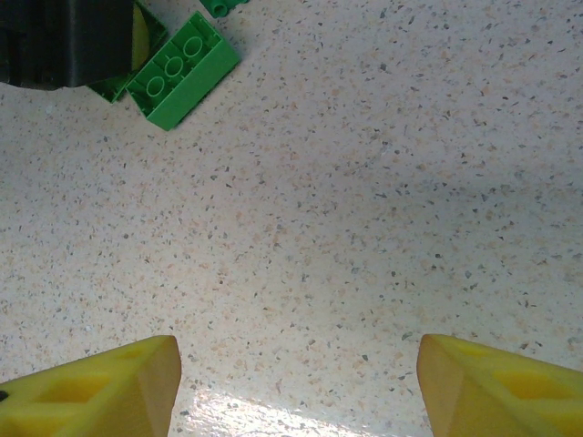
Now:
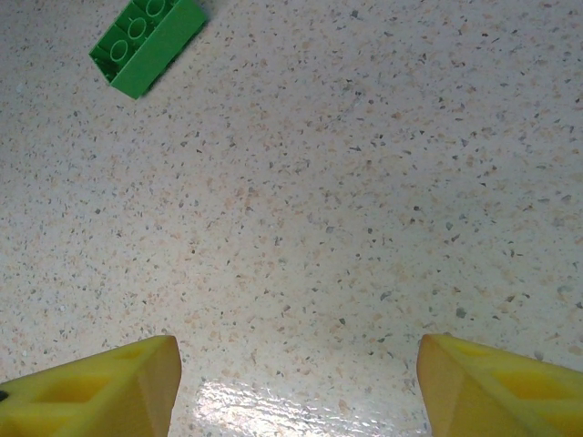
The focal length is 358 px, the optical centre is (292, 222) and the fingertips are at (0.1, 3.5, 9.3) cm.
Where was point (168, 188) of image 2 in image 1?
[198, 219]
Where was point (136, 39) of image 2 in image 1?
[172, 77]
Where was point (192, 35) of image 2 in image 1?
[225, 73]
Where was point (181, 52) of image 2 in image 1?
[213, 89]
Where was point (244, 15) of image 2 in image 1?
[276, 59]
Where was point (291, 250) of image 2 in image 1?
[318, 287]
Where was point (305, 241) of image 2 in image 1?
[331, 280]
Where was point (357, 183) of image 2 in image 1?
[382, 228]
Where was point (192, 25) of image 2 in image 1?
[225, 65]
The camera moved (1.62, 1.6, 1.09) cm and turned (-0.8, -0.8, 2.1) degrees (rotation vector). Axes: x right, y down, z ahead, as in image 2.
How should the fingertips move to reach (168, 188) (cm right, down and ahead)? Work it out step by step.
Same point in image 1: (198, 219)
Lens distortion: small
Corrected for the turn = (198, 219) rotated by (0.8, 0.8, -2.1) degrees = (203, 217)
Disparity in x = 203 - 168 = 35 px
Pixels from centre = 203 - 292 = -89 px
Depth = (focal length * move right - pixels from centre * move ahead) / disparity = (358 * 1.62 - (-89) * 1.09) / 35 = (579.96 - (-97.01)) / 35 = 676.97 / 35 = 19.3 cm
Right of the camera = (x - centre x) * depth / focal length = (168 - 292) * 19.3 / 358 = -6.7 cm
Down from the camera = (y - centre y) * depth / focal length = (188 - 222) * 19.3 / 358 = -1.8 cm
Offset = (right, down, depth) - fingertips = (-6.7, -1.8, 19.3) - (0.1, 3.5, 9.3) = (-6.8, -5.3, 10.0) cm
Between the fingers? no
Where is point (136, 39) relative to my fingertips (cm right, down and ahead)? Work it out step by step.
Same point in image 1: (172, 77)
Lens distortion: small
Corrected for the turn = (172, 77) rotated by (0.8, 0.8, -2.1) degrees = (172, 76)
Disparity in y = 76 - 39 = 37 px
Pixels from centre = 76 - 222 = -146 px
Depth = (focal length * move down - pixels from centre * move ahead) / disparity = (358 * 1.6 - (-146) * 1.09) / 37 = (572.8 - (-159.14)) / 37 = 731.94 / 37 = 19.8 cm
Right of the camera ≈ -8.8 cm
Down from the camera ≈ -10.2 cm
Offset = (right, down, depth) - fingertips = (-8.8, -10.2, 19.8) - (0.1, 3.5, 9.3) = (-8.9, -13.7, 10.5) cm
Between the fingers? no
